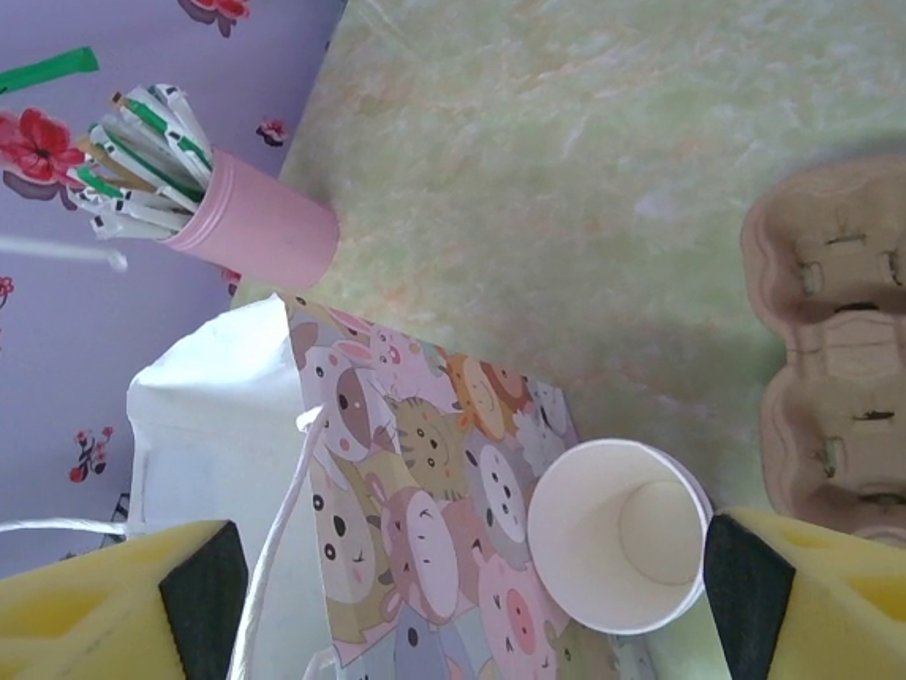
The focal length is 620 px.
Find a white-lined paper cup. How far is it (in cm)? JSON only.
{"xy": [619, 514], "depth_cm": 38.9}
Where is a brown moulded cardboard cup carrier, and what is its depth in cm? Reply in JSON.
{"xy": [854, 245], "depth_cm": 37.1}
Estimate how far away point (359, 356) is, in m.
0.278
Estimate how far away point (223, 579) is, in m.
0.087
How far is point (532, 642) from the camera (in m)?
0.273
